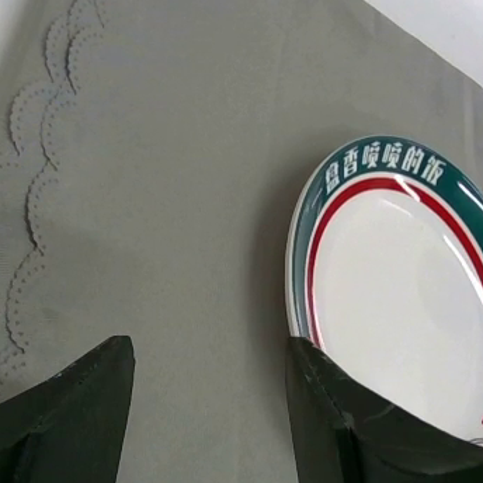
[request] If the left half of the photo were blacked out, could you still see the part of the plate at x=417, y=296?
Options: yes | no
[reply] yes
[request] Relative to the grey placemat at x=166, y=225, is steering to the right a move toward or away from it?
Options: away from | toward
[reply] away from
